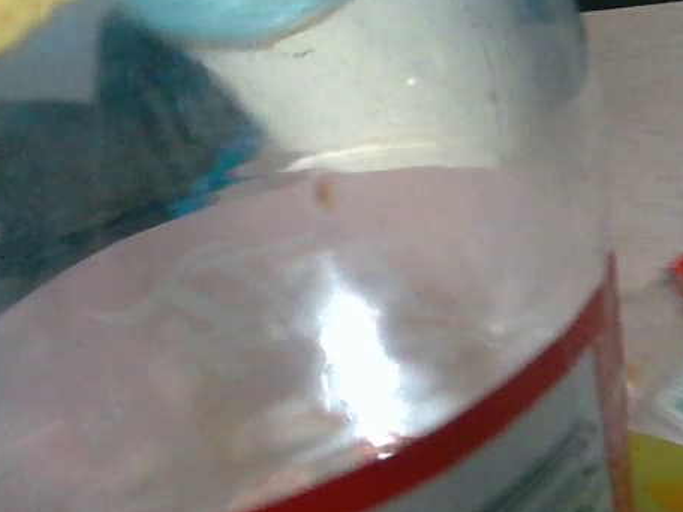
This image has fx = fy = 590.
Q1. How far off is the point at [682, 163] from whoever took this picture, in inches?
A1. 16.5

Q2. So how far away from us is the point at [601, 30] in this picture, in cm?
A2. 55.4

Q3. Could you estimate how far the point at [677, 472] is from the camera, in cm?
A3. 7.1

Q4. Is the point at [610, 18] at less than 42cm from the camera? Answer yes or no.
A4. No

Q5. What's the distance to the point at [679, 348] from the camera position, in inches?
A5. 12.8

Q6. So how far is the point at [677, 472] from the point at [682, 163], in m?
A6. 0.418

